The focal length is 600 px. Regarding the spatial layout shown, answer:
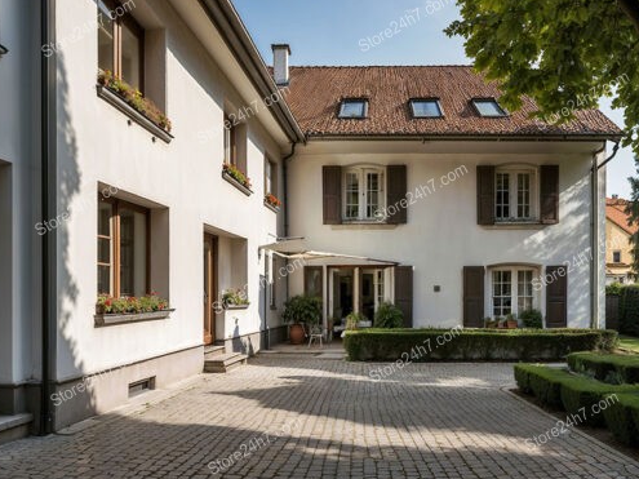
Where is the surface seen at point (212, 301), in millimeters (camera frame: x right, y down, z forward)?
(-2327, 1349, 13072)

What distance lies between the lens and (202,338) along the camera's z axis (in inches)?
443

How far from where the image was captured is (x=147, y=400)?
832 cm

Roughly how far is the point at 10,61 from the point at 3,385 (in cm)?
332

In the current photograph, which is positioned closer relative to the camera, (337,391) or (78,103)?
(78,103)

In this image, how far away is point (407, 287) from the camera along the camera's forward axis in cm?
1809

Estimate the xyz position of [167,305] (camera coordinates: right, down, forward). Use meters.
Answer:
(-2.41, 1.04, 9.54)

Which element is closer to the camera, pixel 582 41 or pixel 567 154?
pixel 582 41

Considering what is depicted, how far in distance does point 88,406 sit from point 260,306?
341 inches

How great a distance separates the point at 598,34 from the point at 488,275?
37.1 feet

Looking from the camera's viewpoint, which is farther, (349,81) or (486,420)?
(349,81)

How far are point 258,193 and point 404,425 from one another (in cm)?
961

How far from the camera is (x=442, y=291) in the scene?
18.3 meters

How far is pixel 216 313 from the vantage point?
12967 millimetres

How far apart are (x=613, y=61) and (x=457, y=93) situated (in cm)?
1178

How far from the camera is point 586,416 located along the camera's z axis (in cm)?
701

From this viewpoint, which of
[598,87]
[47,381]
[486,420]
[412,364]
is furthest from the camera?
[412,364]

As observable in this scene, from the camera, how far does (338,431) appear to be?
6767mm

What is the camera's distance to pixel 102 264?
8.20 meters

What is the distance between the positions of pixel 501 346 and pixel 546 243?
515cm

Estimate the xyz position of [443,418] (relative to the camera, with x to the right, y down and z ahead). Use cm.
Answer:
(158, 229, 762)

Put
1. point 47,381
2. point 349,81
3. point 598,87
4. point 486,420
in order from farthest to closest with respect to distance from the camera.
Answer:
1. point 349,81
2. point 598,87
3. point 486,420
4. point 47,381

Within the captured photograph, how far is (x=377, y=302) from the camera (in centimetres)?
1865
